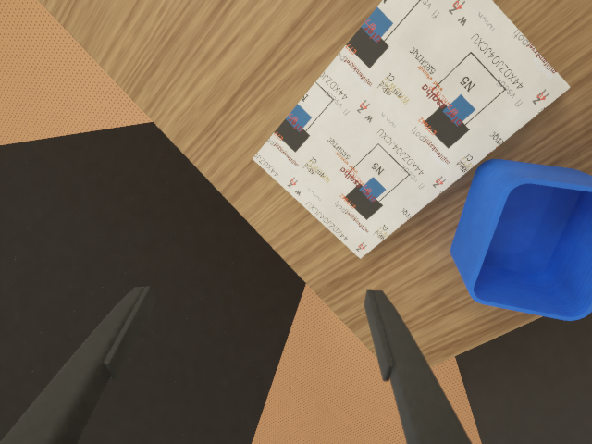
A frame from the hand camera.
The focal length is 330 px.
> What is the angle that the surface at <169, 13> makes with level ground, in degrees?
0
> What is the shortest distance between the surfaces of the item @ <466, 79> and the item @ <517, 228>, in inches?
0.4
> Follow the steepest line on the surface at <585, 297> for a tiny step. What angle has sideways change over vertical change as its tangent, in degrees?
0
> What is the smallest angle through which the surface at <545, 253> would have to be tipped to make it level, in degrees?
1
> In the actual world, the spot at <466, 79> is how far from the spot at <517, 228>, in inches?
6.2
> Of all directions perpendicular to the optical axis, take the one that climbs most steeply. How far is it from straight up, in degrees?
65
